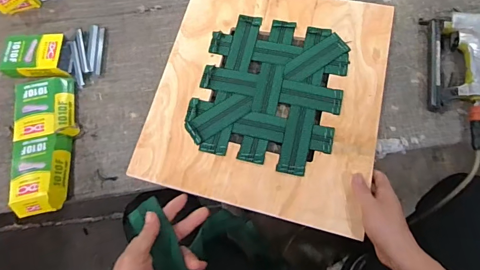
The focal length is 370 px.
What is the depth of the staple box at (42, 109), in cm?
67.8
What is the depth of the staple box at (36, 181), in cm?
63.1
